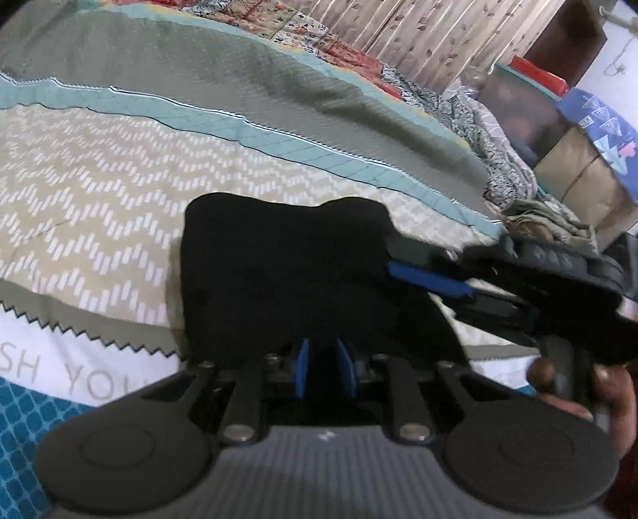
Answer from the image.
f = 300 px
**Can you tell how far the patterned bedspread at pixel x=91, y=207 is from the camera?**
Approx. 17.6 cm.

**How far off is pixel x=557, y=111 from whoever took this picture?**
Approx. 76.4 cm.

**How much distance separates the camera from pixel x=351, y=499?**
Approx. 4.0 cm.

